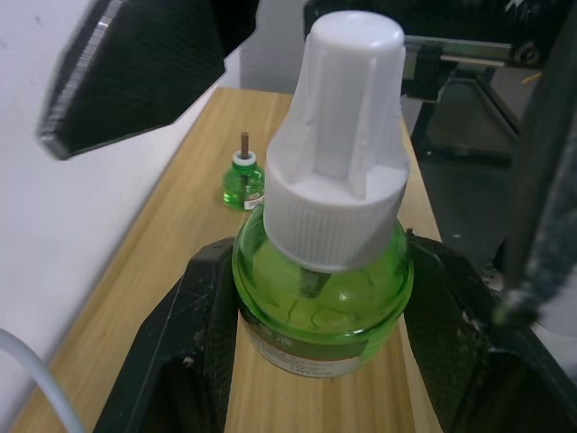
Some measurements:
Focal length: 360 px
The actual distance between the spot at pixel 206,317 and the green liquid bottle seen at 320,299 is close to 2.1 cm.
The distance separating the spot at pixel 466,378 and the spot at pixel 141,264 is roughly 28.7 cm.
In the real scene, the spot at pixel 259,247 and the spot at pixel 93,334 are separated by 24.1 cm, point to point.
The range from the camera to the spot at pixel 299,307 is 6.8 cm.
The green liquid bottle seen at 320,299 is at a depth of 6.7 cm.
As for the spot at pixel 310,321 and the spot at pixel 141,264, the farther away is the spot at pixel 141,264.
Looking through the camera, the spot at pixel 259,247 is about 7.3 cm away.
